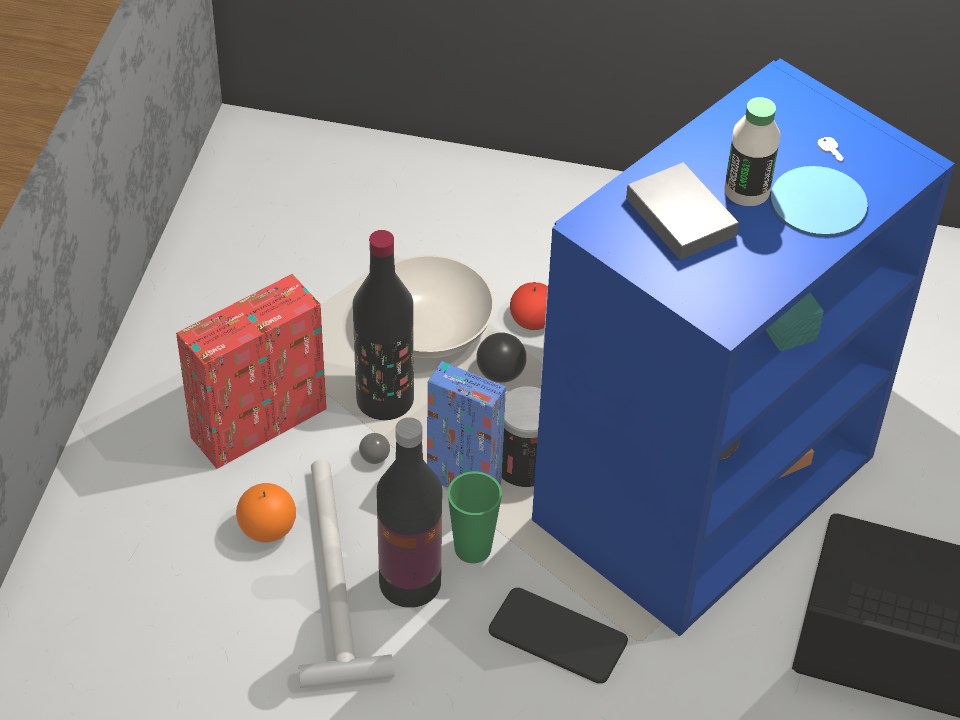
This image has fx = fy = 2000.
### Tell me how far into the scene the bottle @ <409, 523> sits, measured from the camera. Report lengths in m.
2.30 m

### Tell me how far into the scene point <881, 257> sits, measured from the camera. Report lengths in m.
2.34 m

### Tell me how far into the scene the cup @ <474, 514> sits, measured from the camera. Report lengths in m.
2.38 m

